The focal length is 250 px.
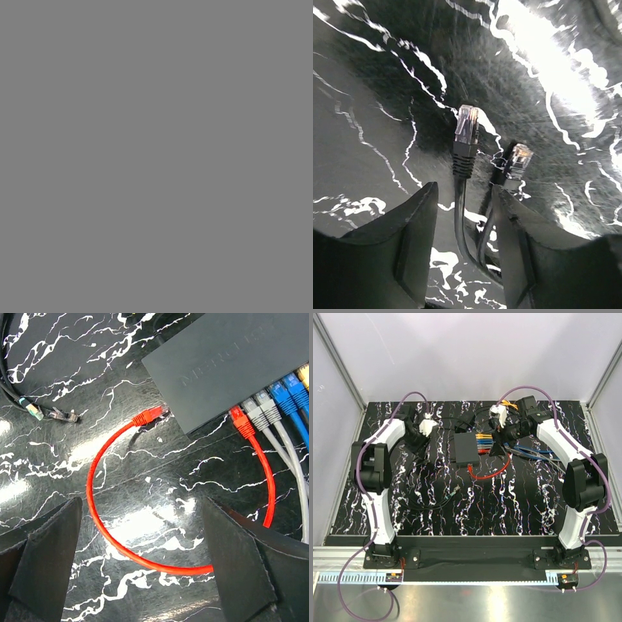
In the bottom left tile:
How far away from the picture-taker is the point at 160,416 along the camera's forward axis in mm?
300

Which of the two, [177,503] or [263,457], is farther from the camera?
[177,503]

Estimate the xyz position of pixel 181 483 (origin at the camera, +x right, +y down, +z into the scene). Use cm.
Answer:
(3.0, 1.9, 29.2)

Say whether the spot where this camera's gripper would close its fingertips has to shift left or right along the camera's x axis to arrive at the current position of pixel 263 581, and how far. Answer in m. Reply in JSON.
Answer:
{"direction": "right", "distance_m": 0.040}

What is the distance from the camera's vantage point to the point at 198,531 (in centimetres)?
28.6

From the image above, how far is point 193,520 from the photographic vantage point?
288mm

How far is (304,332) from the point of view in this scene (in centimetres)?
24.2

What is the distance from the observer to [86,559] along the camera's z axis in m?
0.321

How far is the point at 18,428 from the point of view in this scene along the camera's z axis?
1.159 ft

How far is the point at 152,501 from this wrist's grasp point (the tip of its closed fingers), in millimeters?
153

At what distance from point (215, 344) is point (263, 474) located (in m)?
0.143

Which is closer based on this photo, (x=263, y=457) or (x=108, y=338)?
(x=263, y=457)

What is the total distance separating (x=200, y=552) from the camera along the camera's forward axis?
285 millimetres

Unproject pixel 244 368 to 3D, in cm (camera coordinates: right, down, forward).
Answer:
(9.0, -9.8, 25.4)

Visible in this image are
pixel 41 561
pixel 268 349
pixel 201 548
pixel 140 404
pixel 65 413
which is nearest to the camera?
pixel 41 561

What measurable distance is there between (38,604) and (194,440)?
9.26 inches

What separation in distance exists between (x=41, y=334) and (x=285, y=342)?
1.009 ft

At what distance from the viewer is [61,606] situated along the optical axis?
11.1 cm

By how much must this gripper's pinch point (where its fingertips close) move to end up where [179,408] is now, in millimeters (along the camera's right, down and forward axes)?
(34, -83, 121)

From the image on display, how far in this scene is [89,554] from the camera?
32.0cm

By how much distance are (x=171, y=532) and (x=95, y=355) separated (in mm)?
243

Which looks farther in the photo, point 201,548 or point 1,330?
point 1,330

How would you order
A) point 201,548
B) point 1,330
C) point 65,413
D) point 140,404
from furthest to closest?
point 1,330
point 65,413
point 140,404
point 201,548

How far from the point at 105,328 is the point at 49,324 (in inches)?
3.46

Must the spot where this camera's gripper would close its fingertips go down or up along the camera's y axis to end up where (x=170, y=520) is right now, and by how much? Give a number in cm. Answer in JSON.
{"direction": "down", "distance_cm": 4.1}

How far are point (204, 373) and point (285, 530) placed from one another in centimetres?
18.3

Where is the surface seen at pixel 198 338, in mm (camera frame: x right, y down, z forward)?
(46, -135, 266)
